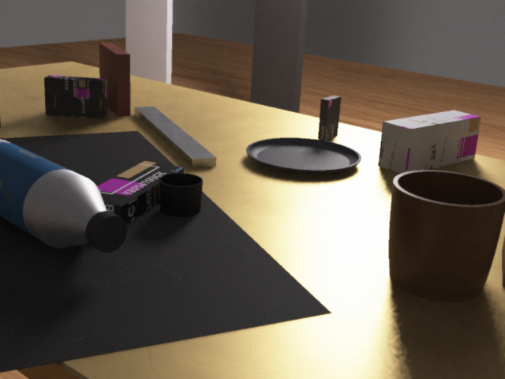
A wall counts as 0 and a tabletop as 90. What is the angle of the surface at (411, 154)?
1°.

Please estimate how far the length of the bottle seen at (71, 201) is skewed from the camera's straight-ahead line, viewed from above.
46°.

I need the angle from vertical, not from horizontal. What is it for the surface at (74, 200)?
55°.

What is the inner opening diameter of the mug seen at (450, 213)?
7.9 centimetres.

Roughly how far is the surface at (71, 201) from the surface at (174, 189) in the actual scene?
12.7 centimetres.

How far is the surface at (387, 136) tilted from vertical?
0°.

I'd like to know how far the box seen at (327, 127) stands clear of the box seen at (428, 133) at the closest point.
11.8 centimetres.

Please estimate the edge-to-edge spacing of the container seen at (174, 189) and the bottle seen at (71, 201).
7.7 centimetres.

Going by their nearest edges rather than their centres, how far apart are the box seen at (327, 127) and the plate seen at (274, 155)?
3.5 centimetres.

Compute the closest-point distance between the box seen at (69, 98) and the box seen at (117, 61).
1.3 centimetres.

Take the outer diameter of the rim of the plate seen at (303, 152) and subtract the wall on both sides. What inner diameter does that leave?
13.4 centimetres.

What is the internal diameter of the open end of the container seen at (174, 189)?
4.0 centimetres.

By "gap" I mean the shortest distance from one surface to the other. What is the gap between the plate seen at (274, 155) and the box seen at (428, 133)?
2.0 centimetres.

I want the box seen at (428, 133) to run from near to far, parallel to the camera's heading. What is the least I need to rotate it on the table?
50°.

